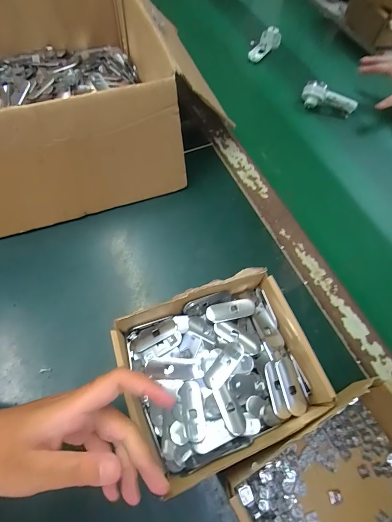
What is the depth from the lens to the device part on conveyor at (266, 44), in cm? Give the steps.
Edge pixels: (278, 28), (252, 63)
Physical size across the line of sight ≈ 8.6 cm
Size in pixels = √((278 - 252)² + (63 - 28)²) = 44 px
Focal length ≈ 300 px
Depth = focal length · physical size / size in pixels = 300 · 8.6 / 44 = 58.6 cm
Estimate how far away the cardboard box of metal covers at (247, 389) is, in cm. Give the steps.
Edge pixels: (129, 415), (302, 329)
Physical size across the line of sight ≈ 18.6 cm
Size in pixels = √((302 - 129)² + (415 - 329)²) = 193 px
Depth = focal length · physical size / size in pixels = 300 · 18.6 / 193 = 28.9 cm
